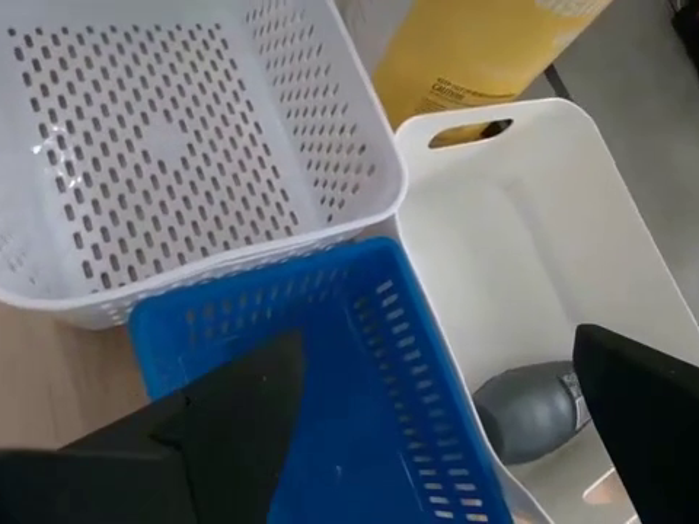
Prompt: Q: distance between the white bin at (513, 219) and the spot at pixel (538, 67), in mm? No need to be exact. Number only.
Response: 113

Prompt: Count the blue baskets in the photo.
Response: There is one blue basket.

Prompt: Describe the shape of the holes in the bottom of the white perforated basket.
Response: Small elongated ovals

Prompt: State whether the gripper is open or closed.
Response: Open

